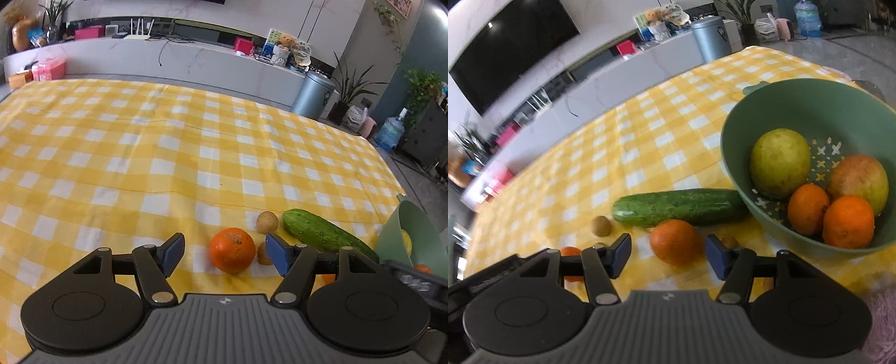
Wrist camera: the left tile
Operator: which of the cucumber at (325, 235) and the cloth-covered table at (140, 145) does the camera see from farther away
[A] the cucumber
[B] the cloth-covered table
Robot: B
Operator: How far into the scene is the grey bin at (312, 95), counting from the camera?
[A] 90.8 in
[B] 32.5 in
[C] 54.3 in
[D] 19.4 in
Robot: C
Operator: Determine the additional camera distance of point (166, 145) over the orange at (233, 249).
[A] 2.4 in
[B] 1.3 in
[C] 4.4 in
Robot: C
Operator: i need the depth for point (330, 160)
[A] 33.4 in
[B] 147.4 in
[C] 70.2 in
[D] 15.9 in
Robot: D
Operator: If you measured straight from the grey bin at (312, 95) to the cloth-covered table at (140, 145) with a ruler, what would you get?
[A] 117.5 in
[B] 58.6 in
Robot: B
Operator: From where this photo was taken, how far away is point (315, 85)?
[A] 199.1 in
[B] 101.8 in
[C] 52.0 in
[D] 389.6 in
Robot: C
Operator: Along the optical axis, what's the offset from point (107, 167) to point (327, 99)?
[A] 27.2 in
[B] 44.9 in
Robot: B
Operator: Tell me: point (222, 256) or point (145, 85), which is nearer the camera?
[A] point (222, 256)
[B] point (145, 85)
Robot: A
